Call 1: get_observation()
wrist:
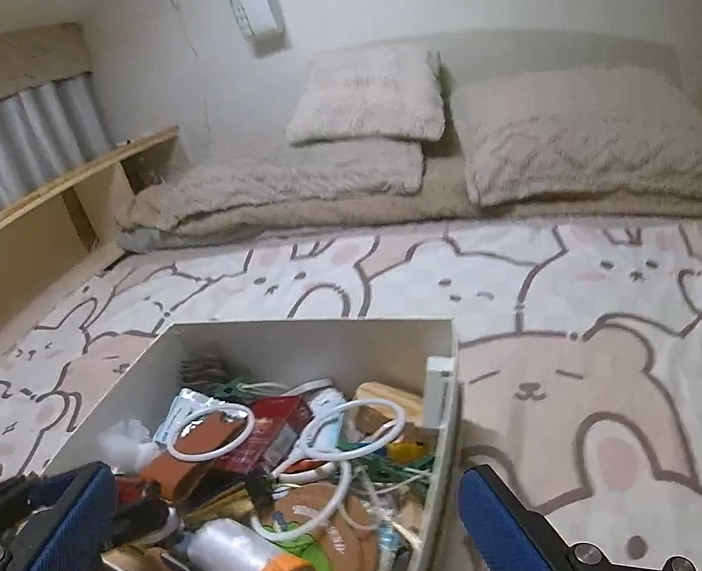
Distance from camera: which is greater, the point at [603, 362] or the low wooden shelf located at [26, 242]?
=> low wooden shelf located at [26, 242]
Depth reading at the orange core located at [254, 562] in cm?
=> 18.8
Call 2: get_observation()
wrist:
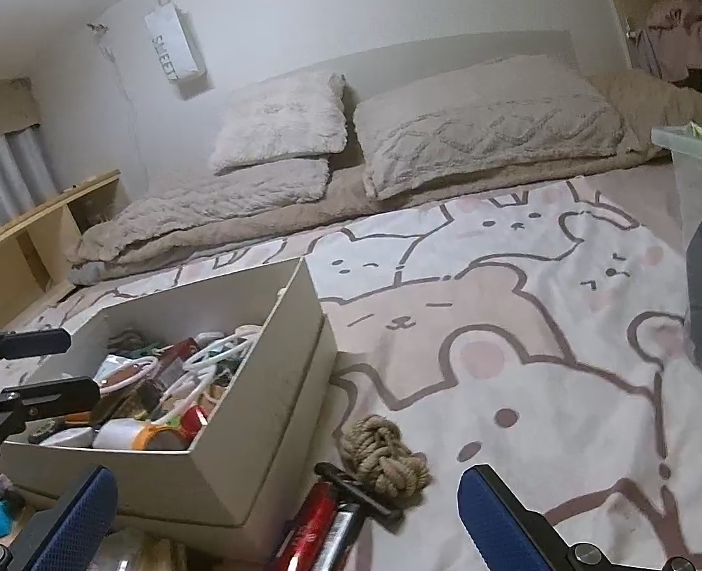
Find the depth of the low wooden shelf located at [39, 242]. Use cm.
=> 114.2
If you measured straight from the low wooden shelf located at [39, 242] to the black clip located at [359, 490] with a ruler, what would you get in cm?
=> 146.9
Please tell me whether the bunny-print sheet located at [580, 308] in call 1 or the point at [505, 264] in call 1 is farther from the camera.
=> point at [505, 264] in call 1
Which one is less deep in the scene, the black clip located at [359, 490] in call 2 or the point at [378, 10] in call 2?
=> black clip located at [359, 490] in call 2
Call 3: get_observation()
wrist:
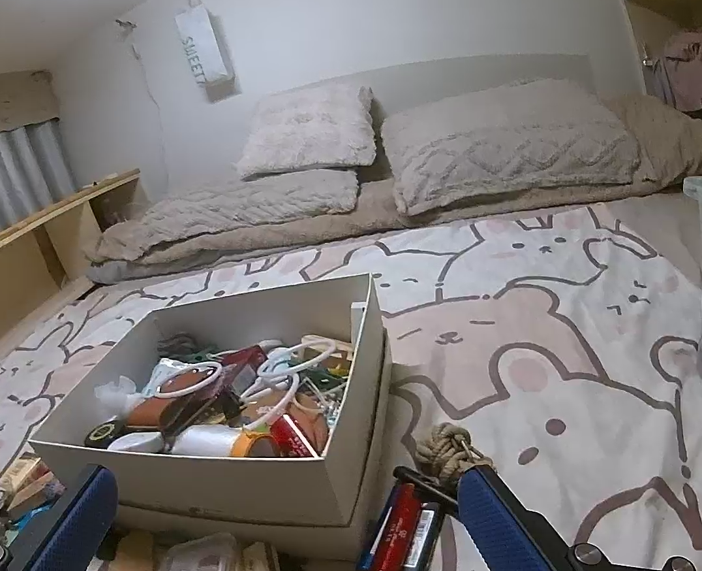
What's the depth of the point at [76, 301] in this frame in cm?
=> 98.5
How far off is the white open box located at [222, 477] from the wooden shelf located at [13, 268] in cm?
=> 130.9
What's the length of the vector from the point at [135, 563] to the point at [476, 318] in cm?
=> 48.8
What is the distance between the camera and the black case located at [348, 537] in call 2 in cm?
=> 22.6
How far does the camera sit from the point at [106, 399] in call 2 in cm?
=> 33.0
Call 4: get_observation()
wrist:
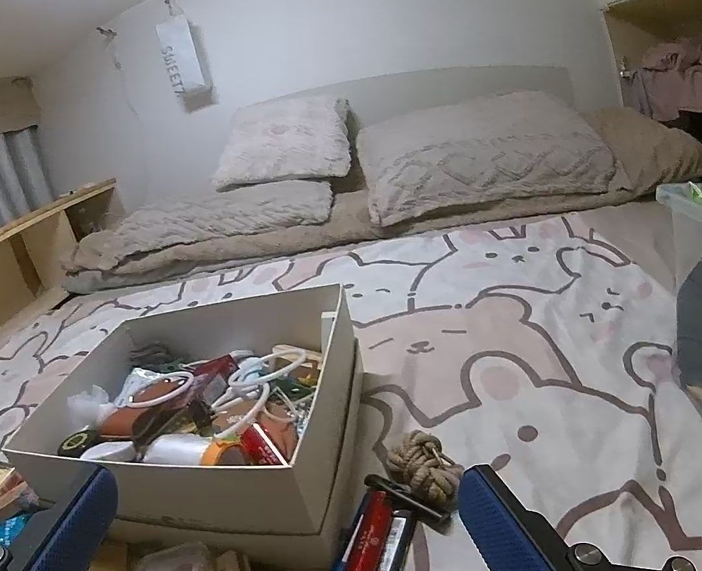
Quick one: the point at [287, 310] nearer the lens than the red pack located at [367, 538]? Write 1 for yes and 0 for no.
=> 0
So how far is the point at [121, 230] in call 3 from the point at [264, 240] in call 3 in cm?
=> 51.9
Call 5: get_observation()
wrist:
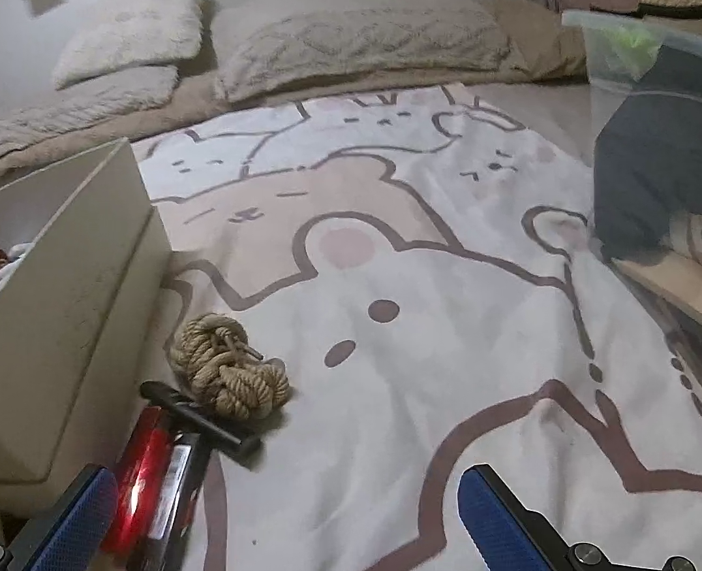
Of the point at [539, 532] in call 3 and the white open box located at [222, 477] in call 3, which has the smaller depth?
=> point at [539, 532] in call 3
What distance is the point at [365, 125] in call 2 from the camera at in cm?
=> 107.3
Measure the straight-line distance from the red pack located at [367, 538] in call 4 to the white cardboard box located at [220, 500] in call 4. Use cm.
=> 11.1
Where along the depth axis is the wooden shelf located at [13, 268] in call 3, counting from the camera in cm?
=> 100.3
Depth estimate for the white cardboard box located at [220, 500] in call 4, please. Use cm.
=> 22.3
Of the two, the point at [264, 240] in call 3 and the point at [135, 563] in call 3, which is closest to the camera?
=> point at [135, 563] in call 3
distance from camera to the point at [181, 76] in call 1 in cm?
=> 121.2
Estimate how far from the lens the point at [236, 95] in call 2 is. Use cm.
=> 117.0
